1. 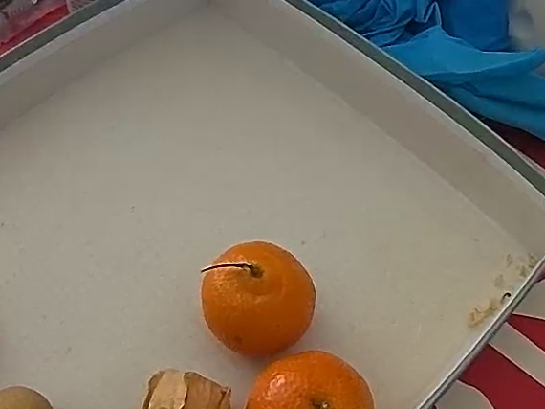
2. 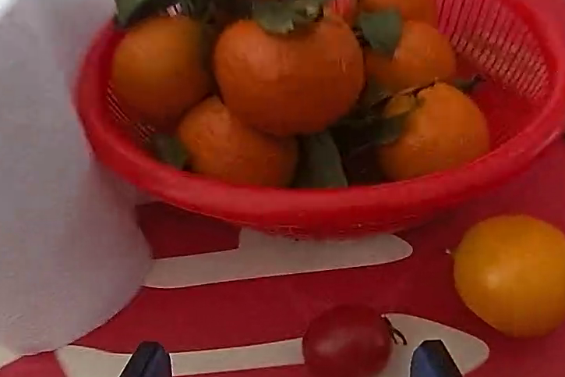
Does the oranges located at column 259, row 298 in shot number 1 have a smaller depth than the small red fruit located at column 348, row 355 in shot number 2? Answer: No.
